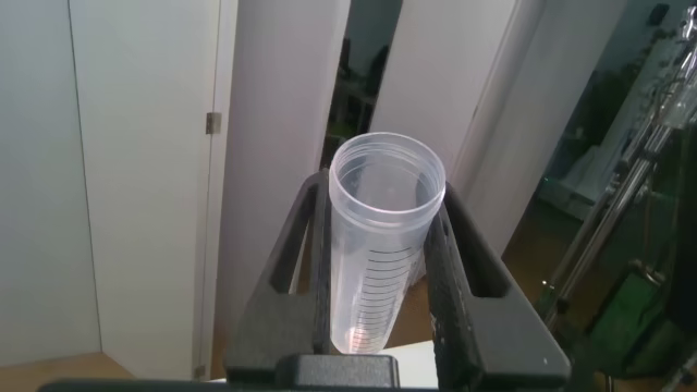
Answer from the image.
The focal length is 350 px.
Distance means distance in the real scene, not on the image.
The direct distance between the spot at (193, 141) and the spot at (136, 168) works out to 7.8 inches.
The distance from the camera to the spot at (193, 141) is 28.2 inches.
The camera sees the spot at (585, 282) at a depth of 37.0 inches.
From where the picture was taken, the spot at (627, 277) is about 58.4 inches away.
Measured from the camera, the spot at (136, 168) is 31.7 inches away.
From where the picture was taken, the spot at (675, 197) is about 42.5 inches away.
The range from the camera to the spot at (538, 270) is 88.7 inches.
